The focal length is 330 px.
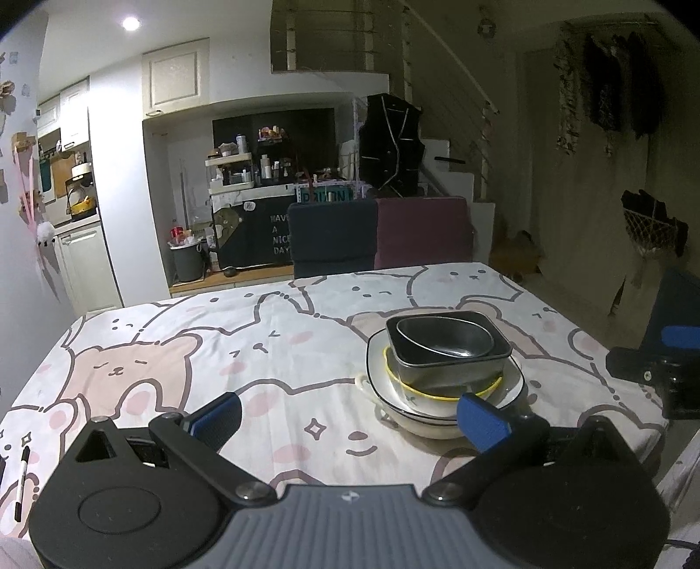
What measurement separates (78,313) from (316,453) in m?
2.781

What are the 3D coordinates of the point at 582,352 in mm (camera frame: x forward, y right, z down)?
(500, 438, 62)

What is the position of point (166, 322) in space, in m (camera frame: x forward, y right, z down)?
(0.660, -0.416, 0.006)

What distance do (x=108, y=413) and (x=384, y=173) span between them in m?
2.132

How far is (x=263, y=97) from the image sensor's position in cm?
171.1

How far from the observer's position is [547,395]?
1.379ft

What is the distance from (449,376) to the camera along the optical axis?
13.00 inches

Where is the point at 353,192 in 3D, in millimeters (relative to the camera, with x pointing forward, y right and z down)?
(2192, 29, -897)

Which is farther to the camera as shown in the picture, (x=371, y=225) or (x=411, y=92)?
(x=411, y=92)

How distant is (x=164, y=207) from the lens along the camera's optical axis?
2070 mm

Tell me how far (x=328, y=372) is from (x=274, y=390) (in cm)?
9.0

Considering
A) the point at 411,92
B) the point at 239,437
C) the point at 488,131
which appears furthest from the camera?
the point at 488,131

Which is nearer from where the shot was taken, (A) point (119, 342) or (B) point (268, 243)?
(A) point (119, 342)

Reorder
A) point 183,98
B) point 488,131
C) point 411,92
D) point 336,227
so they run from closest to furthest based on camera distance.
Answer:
point 336,227, point 183,98, point 411,92, point 488,131

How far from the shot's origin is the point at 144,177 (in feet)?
5.665

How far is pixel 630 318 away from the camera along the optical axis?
6.015 ft

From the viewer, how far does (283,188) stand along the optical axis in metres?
2.093

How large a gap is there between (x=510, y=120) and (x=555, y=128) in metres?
0.460

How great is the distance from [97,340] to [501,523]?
82.3 cm

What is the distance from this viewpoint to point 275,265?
2351 mm

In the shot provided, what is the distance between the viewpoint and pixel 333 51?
5.570ft

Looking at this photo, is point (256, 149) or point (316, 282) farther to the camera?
point (256, 149)

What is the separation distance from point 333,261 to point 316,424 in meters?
1.124
